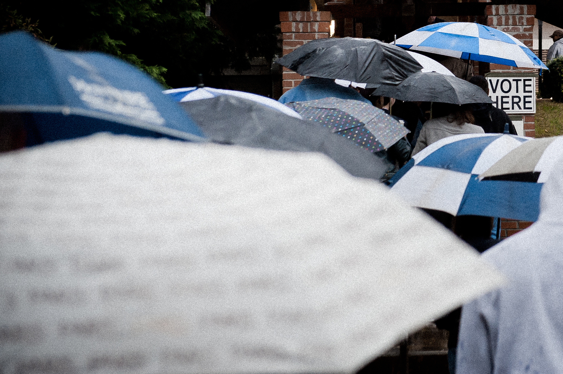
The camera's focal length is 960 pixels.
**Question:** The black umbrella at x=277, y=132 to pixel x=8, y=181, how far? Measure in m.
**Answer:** Best guess: 1.698 m.

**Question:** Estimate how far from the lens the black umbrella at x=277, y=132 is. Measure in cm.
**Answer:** Looks like 460.3 cm.

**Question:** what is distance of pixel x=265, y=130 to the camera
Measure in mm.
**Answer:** Depth: 4610 mm.

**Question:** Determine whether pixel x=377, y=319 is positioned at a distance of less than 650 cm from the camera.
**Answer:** Yes

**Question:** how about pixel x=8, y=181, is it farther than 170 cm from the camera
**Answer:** Yes

